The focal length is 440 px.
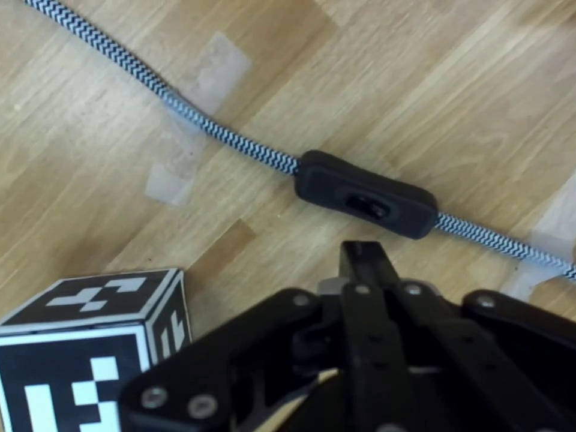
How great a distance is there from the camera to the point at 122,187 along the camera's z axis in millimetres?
184

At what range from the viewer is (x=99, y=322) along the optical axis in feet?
0.45

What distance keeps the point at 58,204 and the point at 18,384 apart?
2.98 inches

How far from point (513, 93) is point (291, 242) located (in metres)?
0.11

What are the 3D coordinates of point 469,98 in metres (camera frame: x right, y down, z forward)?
(0.075, -0.048, 0.182)

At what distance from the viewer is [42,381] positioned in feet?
0.45

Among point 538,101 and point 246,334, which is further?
point 538,101

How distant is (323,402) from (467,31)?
157 millimetres

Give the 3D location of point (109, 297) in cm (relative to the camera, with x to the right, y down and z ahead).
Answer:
(-6.4, 2.9, 15.7)

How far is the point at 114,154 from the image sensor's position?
181 mm

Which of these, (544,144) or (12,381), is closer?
(12,381)

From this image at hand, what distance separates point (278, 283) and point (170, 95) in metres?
0.09

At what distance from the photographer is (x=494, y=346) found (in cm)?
9.4

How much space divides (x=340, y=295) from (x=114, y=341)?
0.07m

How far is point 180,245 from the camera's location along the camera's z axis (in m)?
0.19

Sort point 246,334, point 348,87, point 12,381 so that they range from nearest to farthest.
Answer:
point 246,334 < point 12,381 < point 348,87

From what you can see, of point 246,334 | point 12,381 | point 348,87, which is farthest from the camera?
point 348,87

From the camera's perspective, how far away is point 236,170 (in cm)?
18.4

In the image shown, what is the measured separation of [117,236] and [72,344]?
0.06 m

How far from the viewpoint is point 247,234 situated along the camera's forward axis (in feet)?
0.62

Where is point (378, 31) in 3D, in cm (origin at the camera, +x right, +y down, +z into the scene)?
(3.6, -7.4, 17.6)

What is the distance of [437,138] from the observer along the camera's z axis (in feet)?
0.60
